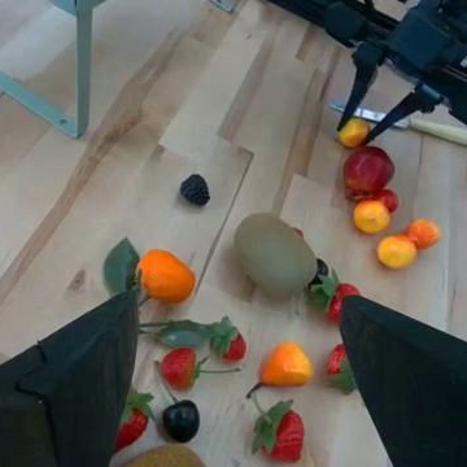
Looking at the leaf at 123,257, how wide is it, in millimetres? Answer: I'd put it at 33 millimetres.
The leaf at 123,257 — depth, in millimetres? Answer: Maybe 321 millimetres.
